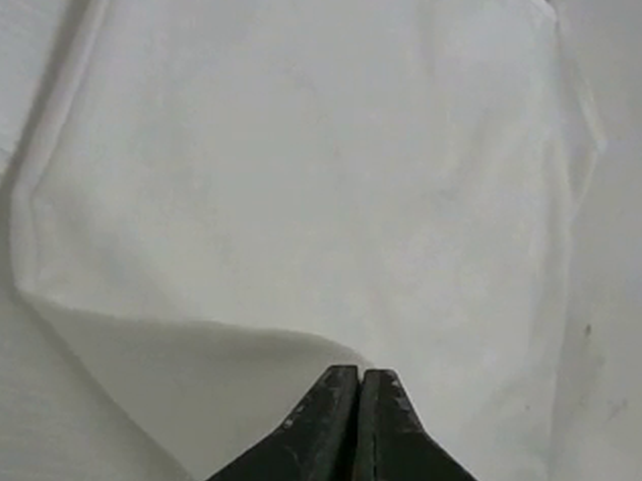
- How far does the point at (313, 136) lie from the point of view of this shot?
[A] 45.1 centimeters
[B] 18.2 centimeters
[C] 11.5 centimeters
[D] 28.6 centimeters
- [D] 28.6 centimeters
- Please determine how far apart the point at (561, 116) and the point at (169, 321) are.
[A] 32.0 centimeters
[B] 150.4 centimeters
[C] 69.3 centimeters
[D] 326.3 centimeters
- [A] 32.0 centimeters
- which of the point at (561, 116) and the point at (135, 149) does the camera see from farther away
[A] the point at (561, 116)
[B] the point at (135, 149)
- [A] the point at (561, 116)
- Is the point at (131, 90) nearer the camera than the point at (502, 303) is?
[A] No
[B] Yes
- [B] Yes
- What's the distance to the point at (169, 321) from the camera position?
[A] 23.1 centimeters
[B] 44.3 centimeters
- [A] 23.1 centimeters
